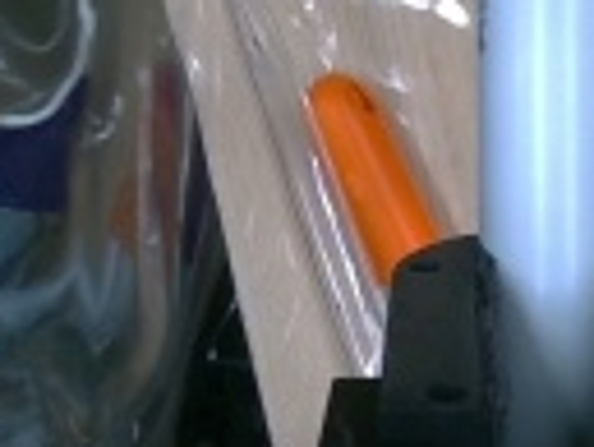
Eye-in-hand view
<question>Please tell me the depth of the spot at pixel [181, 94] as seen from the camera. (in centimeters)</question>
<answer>Approximately 24.2 cm</answer>
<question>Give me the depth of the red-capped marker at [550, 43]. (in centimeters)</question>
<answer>Approximately 10.8 cm</answer>
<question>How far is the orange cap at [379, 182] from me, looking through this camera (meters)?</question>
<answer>Approximately 0.217 m</answer>
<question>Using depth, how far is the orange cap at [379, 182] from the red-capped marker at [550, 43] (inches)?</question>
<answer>Approximately 4.4 in</answer>
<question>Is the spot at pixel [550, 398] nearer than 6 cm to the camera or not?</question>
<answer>No</answer>
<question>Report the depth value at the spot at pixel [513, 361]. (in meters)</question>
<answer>Approximately 0.113 m</answer>
